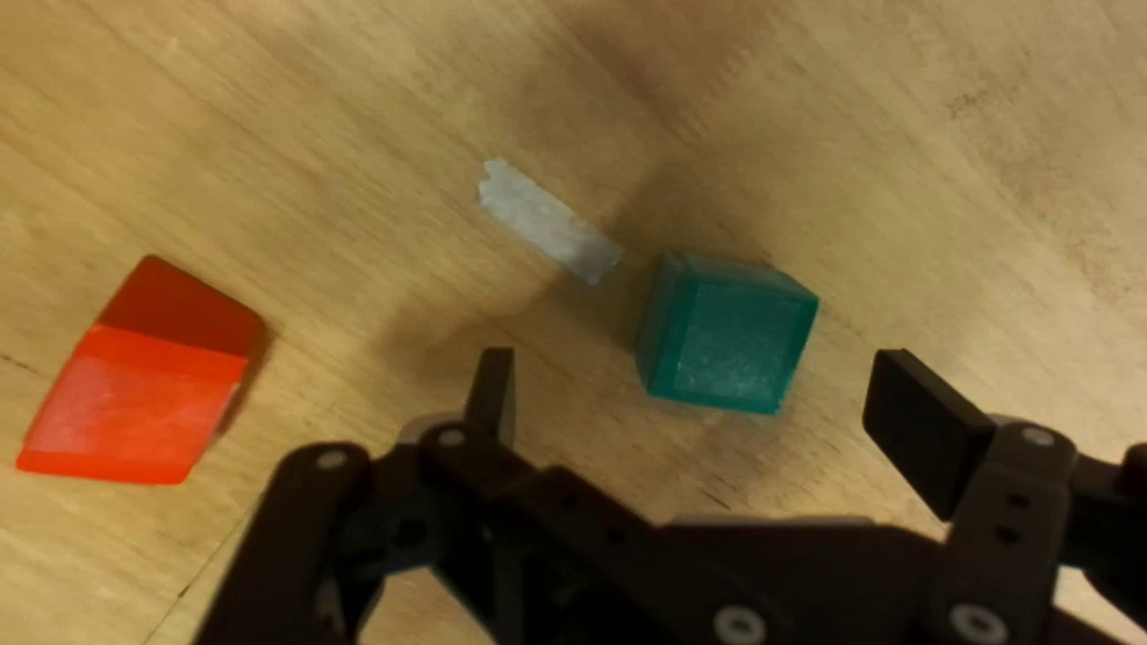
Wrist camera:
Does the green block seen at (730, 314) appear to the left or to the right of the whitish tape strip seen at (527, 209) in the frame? Right.
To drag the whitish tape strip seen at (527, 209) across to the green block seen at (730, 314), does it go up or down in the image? Down.
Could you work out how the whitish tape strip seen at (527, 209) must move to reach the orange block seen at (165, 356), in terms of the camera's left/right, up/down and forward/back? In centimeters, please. Left: 7.5 centimetres; down: 3.6 centimetres; back: 2.5 centimetres.
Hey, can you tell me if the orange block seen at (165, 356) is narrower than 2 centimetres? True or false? False.
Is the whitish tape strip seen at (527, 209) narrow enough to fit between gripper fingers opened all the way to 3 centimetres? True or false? True.
